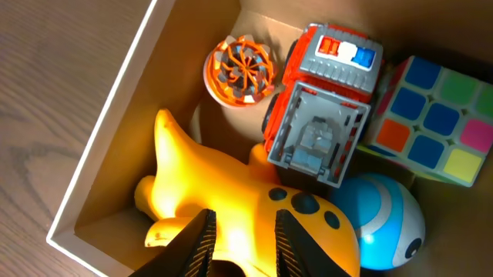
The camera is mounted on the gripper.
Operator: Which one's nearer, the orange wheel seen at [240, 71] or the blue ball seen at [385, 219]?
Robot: the blue ball
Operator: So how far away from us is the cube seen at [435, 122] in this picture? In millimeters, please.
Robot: about 135 mm
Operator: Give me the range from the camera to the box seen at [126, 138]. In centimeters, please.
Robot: about 13.7 cm
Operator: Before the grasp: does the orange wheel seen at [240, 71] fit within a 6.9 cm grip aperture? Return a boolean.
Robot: true
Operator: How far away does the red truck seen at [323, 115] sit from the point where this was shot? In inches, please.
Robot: about 5.2 in
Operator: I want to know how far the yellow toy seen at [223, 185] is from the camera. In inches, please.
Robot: about 5.5 in
